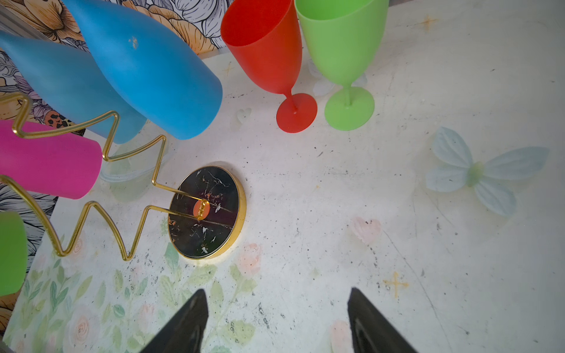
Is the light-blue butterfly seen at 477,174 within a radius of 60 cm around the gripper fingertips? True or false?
true
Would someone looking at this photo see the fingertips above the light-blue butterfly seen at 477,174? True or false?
false
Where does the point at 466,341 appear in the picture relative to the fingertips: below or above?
below
